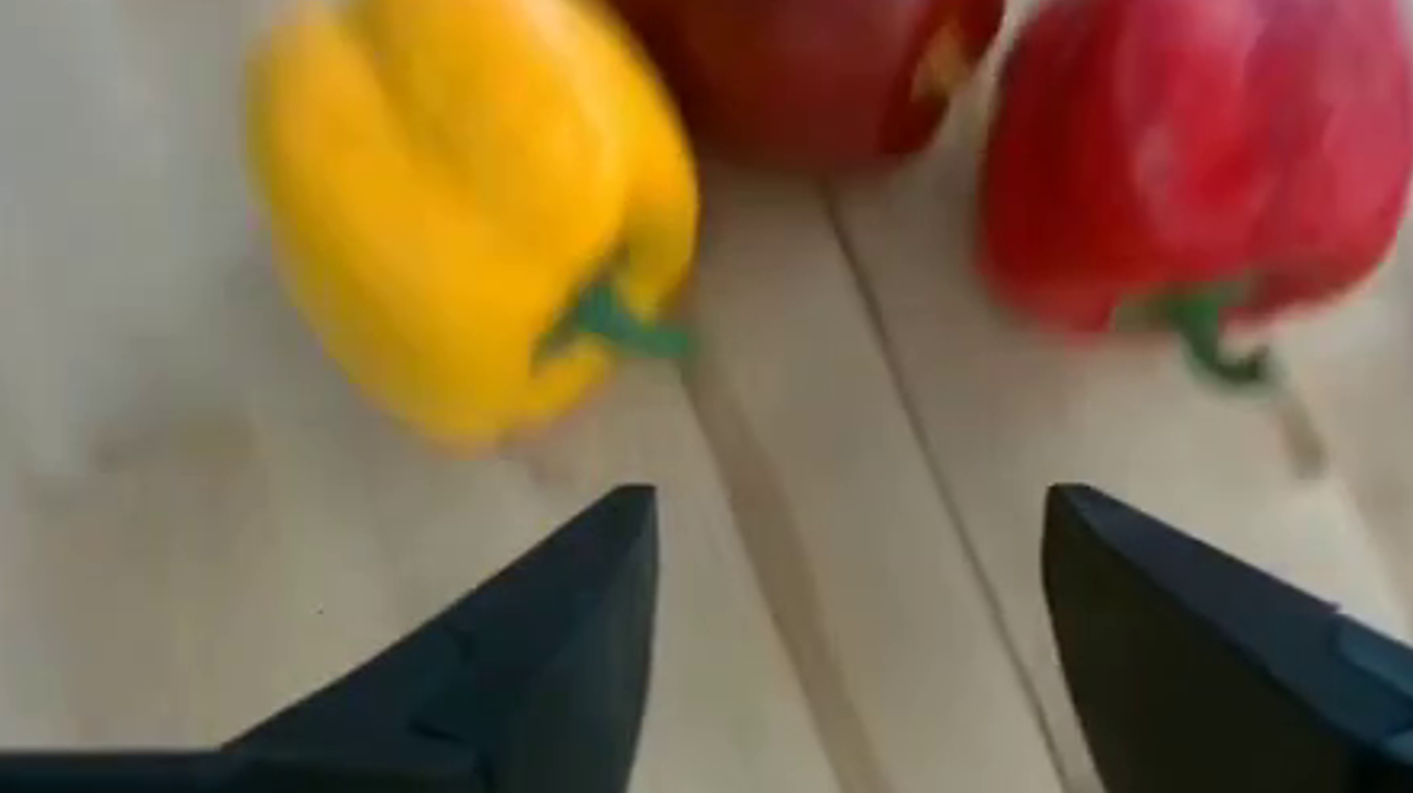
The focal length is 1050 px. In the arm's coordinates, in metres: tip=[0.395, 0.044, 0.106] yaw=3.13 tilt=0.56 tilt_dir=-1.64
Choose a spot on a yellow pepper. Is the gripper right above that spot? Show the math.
Yellow pepper: pixel (471, 161)
Going straight down, the gripper lands at: (803, 566)
Error right in the picture ≈ -0.055 m
Error up in the picture ≈ 0.059 m
Picture right, in the arm's axes = (cos(yaw), sin(yaw)) = (cos(3.13), sin(3.13)) = (-1.000, 0.012)
Picture up, in the arm's axes = (-sin(yaw), cos(yaw)) = (-0.012, -1.000)
Move = error right × picture right + error up × picture up = -0.055 × (-1.000, 0.012) + 0.059 × (-0.012, -1.000) = (0.054, -0.060) m
New position = tip + move = (0.395, 0.044) + (0.054, -0.060) = (0.449, -0.016) m
Length of the move = √(0.054² + (-0.060)²) = 0.081 m
Lined up (within 0.02 m)? 0.081 ≥ 0.02, so no
